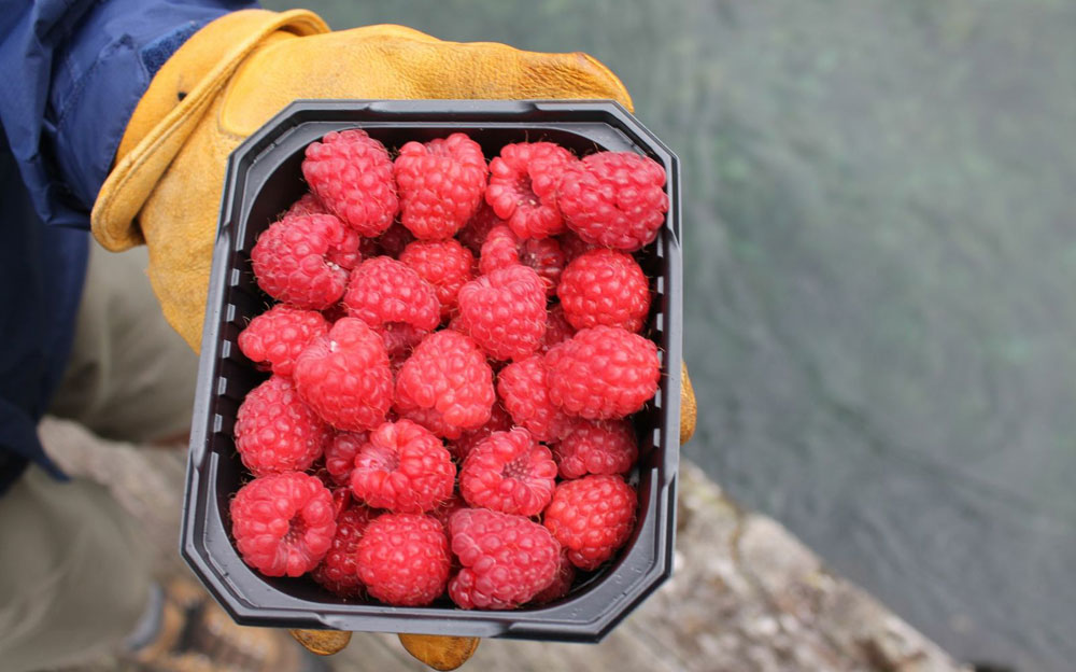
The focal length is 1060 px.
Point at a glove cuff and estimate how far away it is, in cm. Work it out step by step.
Position in the image: (181, 113)
Opposite edges: (93, 229), (260, 10)
Size in pixels = √((260 − 93)² + (229 − 10)²) = 275 px
Physical size ≈ 7.4 cm
Distance from the camera = focal length × physical size / size in pixels = 1060 × 7.4 / 275 = 28.5 cm
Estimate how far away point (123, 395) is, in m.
0.37
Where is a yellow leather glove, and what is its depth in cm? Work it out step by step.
Position in the image: (255, 92)
Opposite edges: (96, 204), (586, 57)
Size in pixels = √((586 − 96)² + (204 − 57)²) = 512 px
Physical size ≈ 13.9 cm
Distance from the camera = focal length × physical size / size in pixels = 1060 × 13.9 / 512 = 28.8 cm
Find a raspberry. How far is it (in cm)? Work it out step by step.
Position in the image: (347, 376)
Opposite edges: (335, 324), (358, 430)
Size in pixels = √((358 − 335)² + (430 − 324)²) = 108 px
Physical size ≈ 2.5 cm
Distance from the camera = focal length × physical size / size in pixels = 1060 × 2.5 / 108 = 24.5 cm
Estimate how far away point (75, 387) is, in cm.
35.5
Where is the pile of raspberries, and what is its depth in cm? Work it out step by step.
Position in the image: (450, 372)
Opposite edges: (363, 598), (531, 142)
Size in pixels = √((531 − 363)² + (598 − 142)²) = 486 px
Physical size ≈ 11.9 cm
Distance from the camera = focal length × physical size / size in pixels = 1060 × 11.9 / 486 = 26.0 cm
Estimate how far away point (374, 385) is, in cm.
25.0
